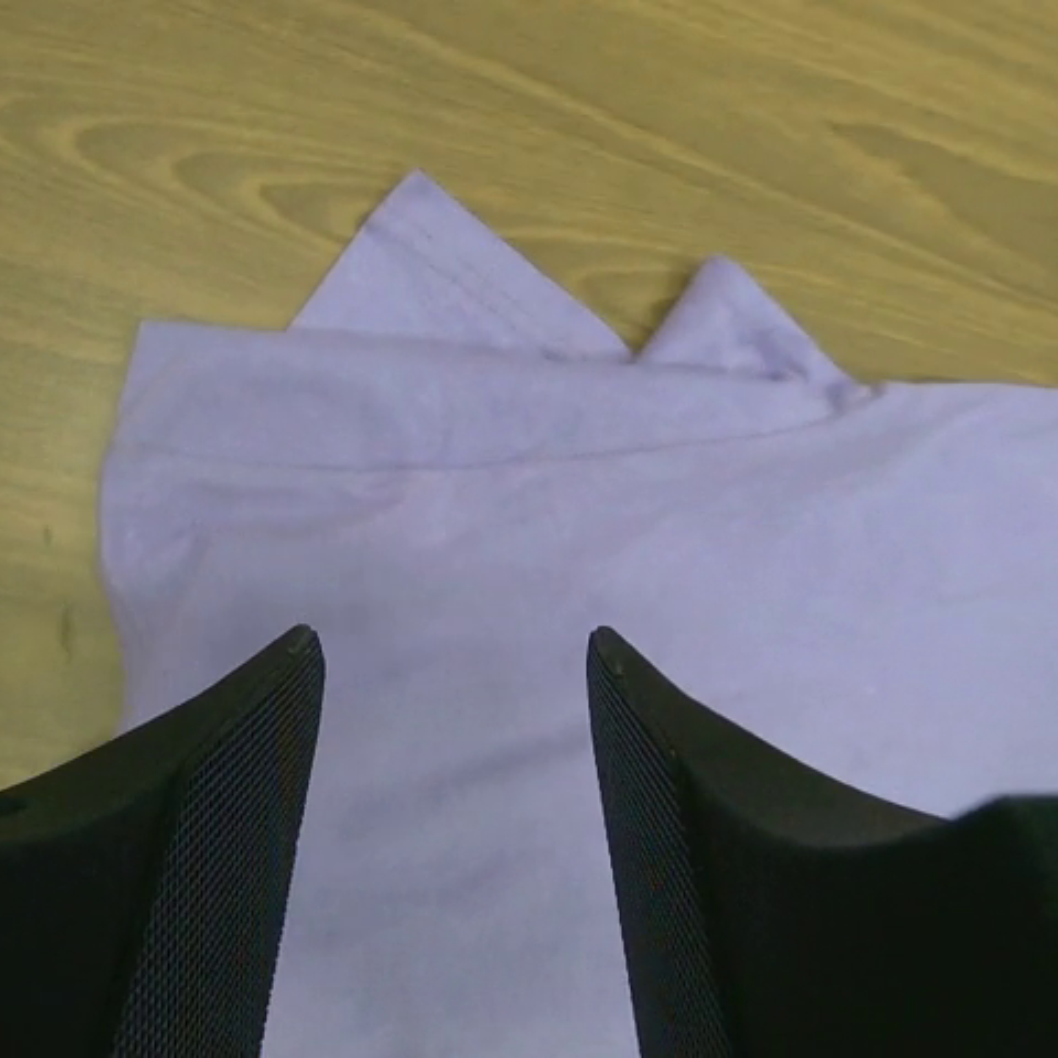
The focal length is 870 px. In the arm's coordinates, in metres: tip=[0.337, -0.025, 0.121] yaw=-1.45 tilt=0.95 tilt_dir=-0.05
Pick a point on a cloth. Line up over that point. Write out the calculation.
Cloth: pixel (913, 583)
Going straight down, the gripper lands at: (385, 624)
Gap right in the picture ≈ 0.174 m
Gap up in the picture ≈ 0.011 m
Picture right, in the arm's axes = (cos(yaw), sin(yaw)) = (cos(-1.45), sin(-1.45)) = (0.121, -0.993)
Picture up, in the arm's axes = (-sin(yaw), cos(yaw)) = (0.993, 0.121)
Move = gap right × picture right + gap up × picture up = 0.174 × (0.121, -0.993) + 0.011 × (0.993, 0.121) = (0.032, -0.171) m
New position = tip + move = (0.337, -0.025) + (0.032, -0.171) = (0.369, -0.196) m
Distance to move = √(0.032² + (-0.171)²) = 0.174 m
Already lined up (within 0.02 m)? 0.174 ≥ 0.02, so no
